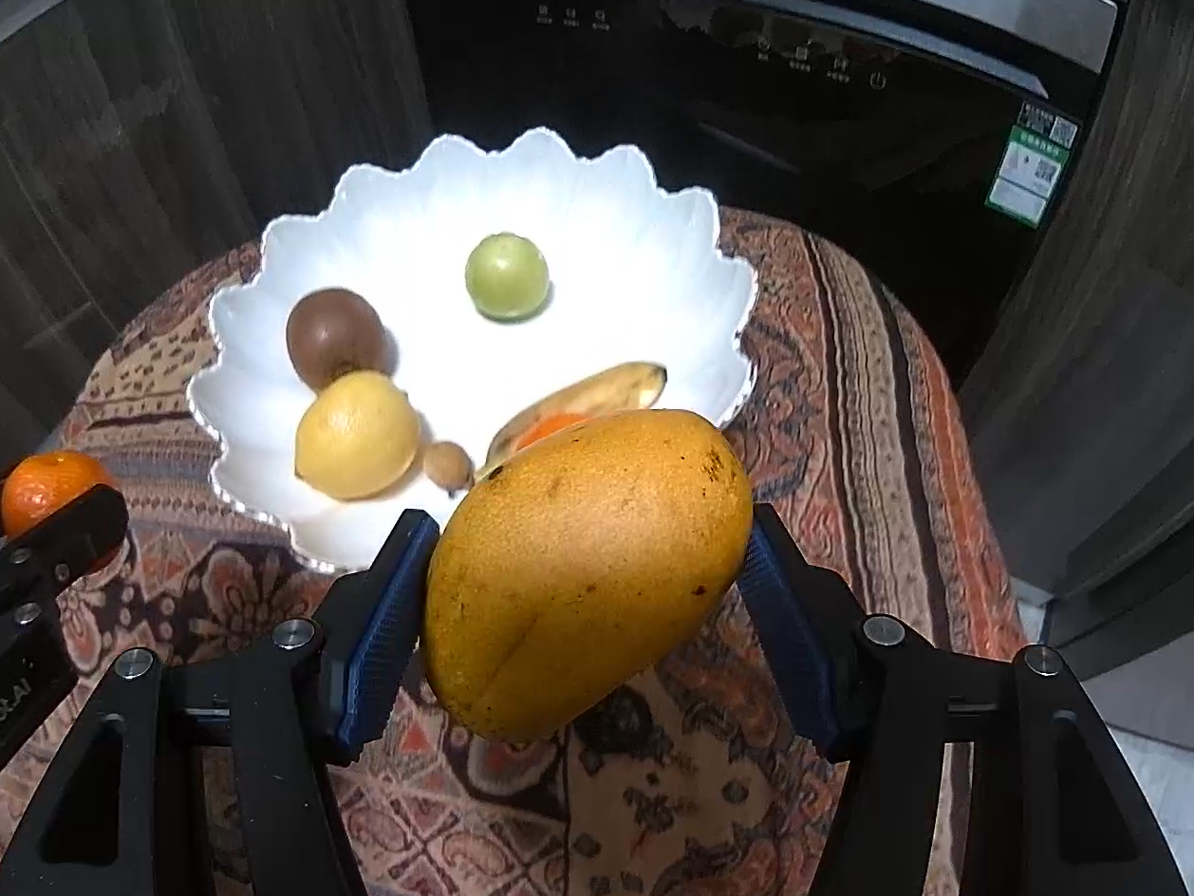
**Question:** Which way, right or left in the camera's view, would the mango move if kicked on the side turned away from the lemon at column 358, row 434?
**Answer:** Left.

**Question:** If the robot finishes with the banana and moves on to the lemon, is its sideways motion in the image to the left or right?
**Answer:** Left.

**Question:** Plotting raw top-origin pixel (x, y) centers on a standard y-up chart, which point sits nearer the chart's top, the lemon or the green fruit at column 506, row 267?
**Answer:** The lemon.

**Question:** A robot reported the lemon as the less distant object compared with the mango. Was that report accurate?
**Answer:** No.

